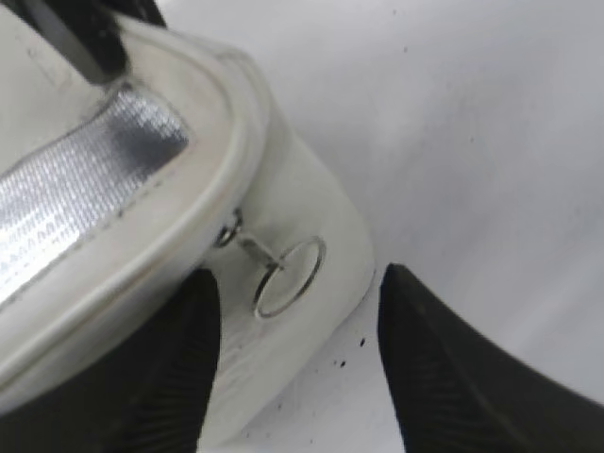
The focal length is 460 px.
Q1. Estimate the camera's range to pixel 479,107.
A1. Maybe 224 mm.

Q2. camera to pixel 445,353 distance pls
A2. About 79 mm.

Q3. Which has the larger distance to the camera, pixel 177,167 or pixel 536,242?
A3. Pixel 536,242, by depth.

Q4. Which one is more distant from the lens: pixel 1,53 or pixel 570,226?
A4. Pixel 570,226, I'd say.

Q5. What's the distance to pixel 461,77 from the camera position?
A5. About 234 mm.

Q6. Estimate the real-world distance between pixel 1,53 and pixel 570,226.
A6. About 218 mm.

